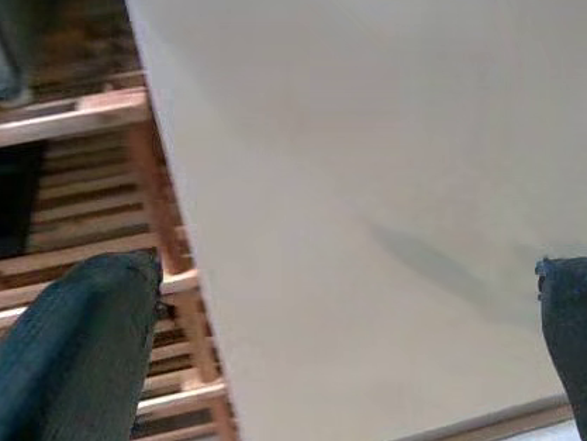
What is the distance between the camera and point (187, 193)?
48.9 centimeters
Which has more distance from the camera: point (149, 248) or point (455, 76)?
Point (149, 248)
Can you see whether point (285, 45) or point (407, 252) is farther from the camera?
Point (407, 252)
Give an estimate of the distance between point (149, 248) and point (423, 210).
27.4 centimeters
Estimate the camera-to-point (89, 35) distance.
54.5 centimeters
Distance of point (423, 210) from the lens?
54.3 centimeters
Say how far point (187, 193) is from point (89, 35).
19.2 centimeters
